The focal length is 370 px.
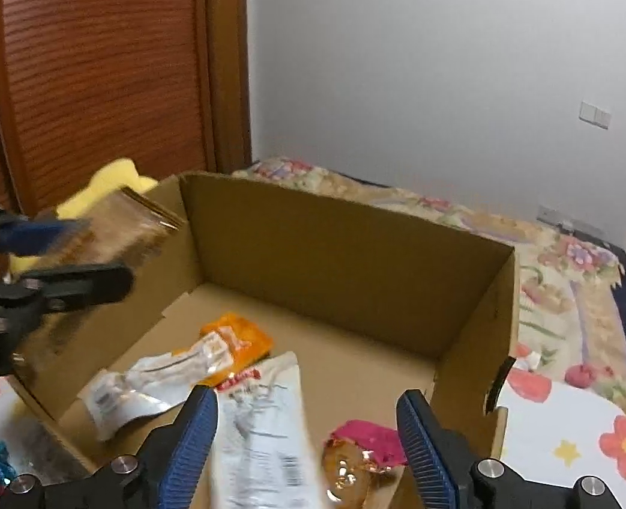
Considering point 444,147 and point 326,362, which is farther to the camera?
point 444,147

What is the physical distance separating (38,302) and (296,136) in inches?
86.63

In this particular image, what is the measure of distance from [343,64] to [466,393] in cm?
197.6

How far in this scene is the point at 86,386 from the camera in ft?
0.861

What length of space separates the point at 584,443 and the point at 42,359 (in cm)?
36.9

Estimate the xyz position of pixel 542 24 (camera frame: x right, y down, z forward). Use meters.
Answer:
(1.062, -1.114, 1.237)

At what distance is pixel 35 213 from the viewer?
71.2cm

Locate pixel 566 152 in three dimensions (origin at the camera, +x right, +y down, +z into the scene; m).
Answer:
(1.261, -0.548, 1.485)

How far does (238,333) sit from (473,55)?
179.5cm

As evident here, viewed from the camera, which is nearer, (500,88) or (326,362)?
(326,362)

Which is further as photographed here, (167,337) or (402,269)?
(167,337)

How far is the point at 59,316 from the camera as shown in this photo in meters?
0.130

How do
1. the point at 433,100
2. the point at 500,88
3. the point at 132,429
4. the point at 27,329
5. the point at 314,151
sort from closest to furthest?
the point at 27,329 → the point at 132,429 → the point at 500,88 → the point at 433,100 → the point at 314,151

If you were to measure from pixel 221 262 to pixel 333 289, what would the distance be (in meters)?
0.122

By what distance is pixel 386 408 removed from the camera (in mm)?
260

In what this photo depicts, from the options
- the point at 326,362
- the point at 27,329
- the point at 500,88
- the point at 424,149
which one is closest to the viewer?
the point at 27,329

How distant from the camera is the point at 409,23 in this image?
5.079ft

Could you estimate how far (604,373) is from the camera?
1.950 feet

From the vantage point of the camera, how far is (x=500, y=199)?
1799 millimetres

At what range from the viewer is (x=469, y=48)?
4.868 ft

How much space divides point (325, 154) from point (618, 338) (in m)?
1.810

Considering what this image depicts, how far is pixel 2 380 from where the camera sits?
0.259 meters

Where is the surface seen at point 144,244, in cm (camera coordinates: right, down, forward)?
(-7.4, -0.6, 15.2)
